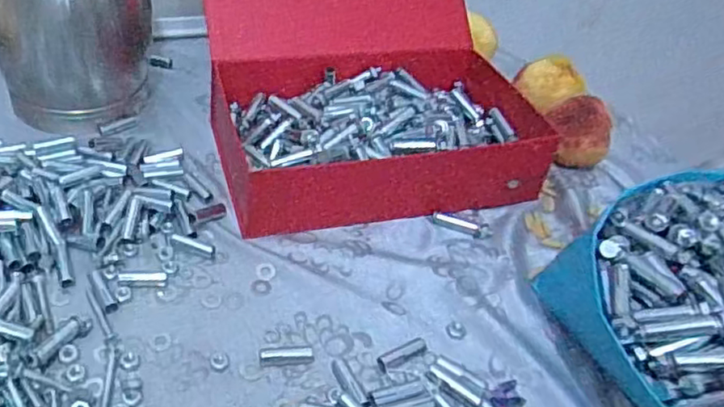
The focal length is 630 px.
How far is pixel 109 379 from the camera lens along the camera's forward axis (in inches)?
16.70

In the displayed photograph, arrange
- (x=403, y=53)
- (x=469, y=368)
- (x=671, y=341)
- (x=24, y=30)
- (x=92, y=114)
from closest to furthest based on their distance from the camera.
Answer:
(x=671, y=341) → (x=469, y=368) → (x=24, y=30) → (x=92, y=114) → (x=403, y=53)

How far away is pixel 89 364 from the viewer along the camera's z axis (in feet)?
1.41

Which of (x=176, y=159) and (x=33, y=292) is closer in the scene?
(x=33, y=292)

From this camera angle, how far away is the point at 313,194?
0.56m

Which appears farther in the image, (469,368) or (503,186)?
(503,186)

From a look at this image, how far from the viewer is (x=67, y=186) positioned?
0.54m

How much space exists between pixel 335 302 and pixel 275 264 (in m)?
0.06

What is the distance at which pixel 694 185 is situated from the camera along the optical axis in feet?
1.79

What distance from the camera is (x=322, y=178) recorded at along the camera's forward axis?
0.56m

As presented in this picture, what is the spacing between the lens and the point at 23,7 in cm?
53.6

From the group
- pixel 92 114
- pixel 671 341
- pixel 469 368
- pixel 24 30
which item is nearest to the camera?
pixel 671 341

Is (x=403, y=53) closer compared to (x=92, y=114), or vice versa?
(x=92, y=114)

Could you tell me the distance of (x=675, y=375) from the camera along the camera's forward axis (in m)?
0.42

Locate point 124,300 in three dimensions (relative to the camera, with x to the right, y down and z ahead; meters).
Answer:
(-0.186, 0.075, 0.474)

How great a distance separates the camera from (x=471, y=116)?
26.90 inches

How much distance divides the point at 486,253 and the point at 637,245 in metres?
0.13

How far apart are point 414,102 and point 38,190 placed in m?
0.36

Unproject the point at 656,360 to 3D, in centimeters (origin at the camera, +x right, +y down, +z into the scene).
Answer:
(17.7, 9.5, 42.5)

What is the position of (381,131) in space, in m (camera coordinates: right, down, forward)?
(0.016, -0.070, 0.604)

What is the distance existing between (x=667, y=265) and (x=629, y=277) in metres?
0.03

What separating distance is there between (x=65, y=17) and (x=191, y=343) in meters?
0.34

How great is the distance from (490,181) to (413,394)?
0.764 feet
